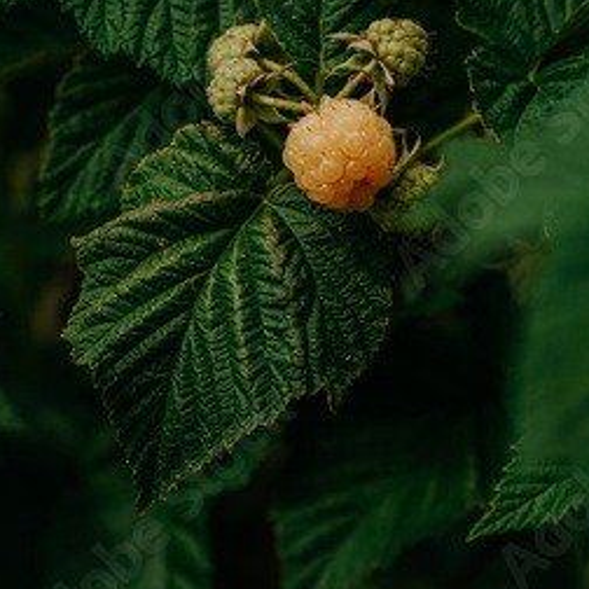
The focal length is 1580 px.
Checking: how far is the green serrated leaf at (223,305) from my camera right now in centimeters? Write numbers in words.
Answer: Twenty-eight centimetres
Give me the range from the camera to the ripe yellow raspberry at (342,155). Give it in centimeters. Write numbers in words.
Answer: Twenty-six centimetres
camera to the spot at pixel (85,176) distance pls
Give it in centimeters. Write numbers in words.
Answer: Thirty-three centimetres
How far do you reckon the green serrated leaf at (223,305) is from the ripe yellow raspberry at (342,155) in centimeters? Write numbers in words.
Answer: Four centimetres
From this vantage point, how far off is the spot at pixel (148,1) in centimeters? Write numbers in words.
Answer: Thirty centimetres
